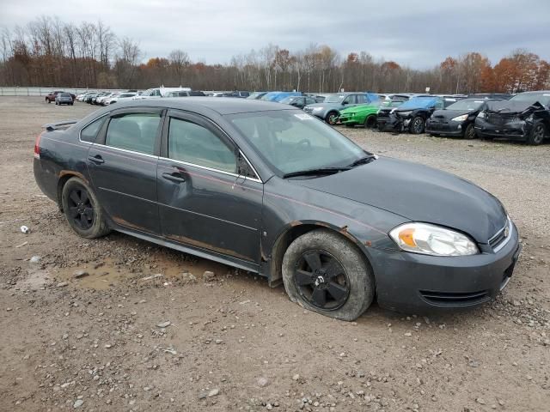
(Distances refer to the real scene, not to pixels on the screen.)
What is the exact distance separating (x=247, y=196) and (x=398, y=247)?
1212mm

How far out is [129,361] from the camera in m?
2.82

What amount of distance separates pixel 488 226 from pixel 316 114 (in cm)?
1834

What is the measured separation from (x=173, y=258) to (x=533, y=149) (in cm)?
1214

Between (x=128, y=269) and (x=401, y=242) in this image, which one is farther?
(x=128, y=269)

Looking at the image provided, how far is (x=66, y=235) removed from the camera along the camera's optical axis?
506 centimetres

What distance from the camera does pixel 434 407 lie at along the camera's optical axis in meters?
2.44

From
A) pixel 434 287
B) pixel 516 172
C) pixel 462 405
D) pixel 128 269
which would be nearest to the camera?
pixel 462 405

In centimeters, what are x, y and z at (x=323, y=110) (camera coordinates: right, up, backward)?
(228, 450, -2072)

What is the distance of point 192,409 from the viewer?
2.42 meters

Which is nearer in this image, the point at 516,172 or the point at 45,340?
the point at 45,340

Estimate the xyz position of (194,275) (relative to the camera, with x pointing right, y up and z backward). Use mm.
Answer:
(-746, -643, -4102)

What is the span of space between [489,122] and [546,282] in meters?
11.5

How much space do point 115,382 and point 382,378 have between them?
1.60 metres

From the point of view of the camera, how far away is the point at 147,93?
3797 centimetres

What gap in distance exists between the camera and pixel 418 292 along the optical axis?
297cm

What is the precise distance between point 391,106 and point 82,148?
57.7ft

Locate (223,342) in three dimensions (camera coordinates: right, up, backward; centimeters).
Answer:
(-36, -94, -304)

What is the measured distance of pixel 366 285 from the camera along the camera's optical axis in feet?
10.2

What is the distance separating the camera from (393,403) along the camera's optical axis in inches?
97.4

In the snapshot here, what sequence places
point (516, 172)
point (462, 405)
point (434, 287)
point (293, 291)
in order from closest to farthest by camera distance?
point (462, 405), point (434, 287), point (293, 291), point (516, 172)

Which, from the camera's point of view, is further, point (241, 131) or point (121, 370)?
point (241, 131)

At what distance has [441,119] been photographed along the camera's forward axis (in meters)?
15.7
